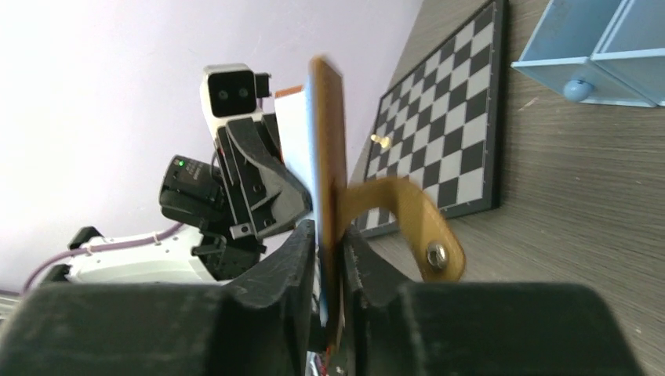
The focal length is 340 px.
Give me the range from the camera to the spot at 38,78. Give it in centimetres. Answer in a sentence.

Its depth is about 66.0 cm.

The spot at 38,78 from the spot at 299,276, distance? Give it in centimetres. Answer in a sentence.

I'd say 84.6 cm.

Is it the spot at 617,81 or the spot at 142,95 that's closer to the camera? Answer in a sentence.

The spot at 617,81 is closer.

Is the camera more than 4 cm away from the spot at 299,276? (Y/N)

Y.

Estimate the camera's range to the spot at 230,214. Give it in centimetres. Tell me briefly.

Estimated at 37.2 cm.

